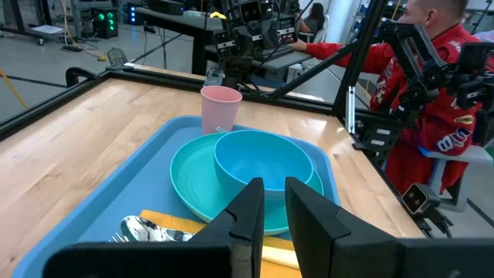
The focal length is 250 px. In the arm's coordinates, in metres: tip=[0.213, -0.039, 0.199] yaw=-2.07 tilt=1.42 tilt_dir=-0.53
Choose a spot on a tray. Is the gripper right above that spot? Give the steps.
Tray: pixel (116, 192)
Going straight down, the gripper lands: below the image
Error right in the image ≈ -0.167 m
Error up in the image ≈ 0.203 m
Image right, in the arm's axes = (cos(yaw), sin(yaw)) = (cos(-2.07), sin(-2.07)) = (-0.479, -0.878)
Image up, in the arm's axes = (-sin(yaw), cos(yaw)) = (0.878, -0.479)
Move = error right × image right + error up × image up = -0.167 × (-0.479, -0.878) + 0.203 × (0.878, -0.479) = (0.258, 0.049) m
Goal = tip + move = (0.213, -0.039) + (0.258, 0.049) = (0.471, 0.010) m
Distance to move = √(0.258² + 0.049²) = 0.263 m
Lined up (within 0.02 m)? 0.263 ≥ 0.02, so no
